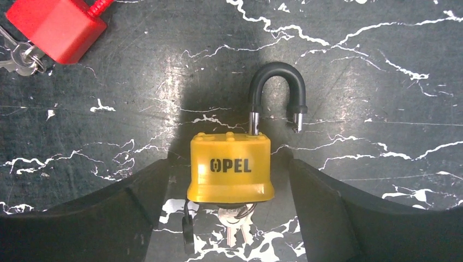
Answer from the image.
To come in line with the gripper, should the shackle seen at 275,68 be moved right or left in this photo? left
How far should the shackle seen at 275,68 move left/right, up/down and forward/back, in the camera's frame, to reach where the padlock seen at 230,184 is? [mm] left by 25 mm; down by 64 mm; back by 7 mm
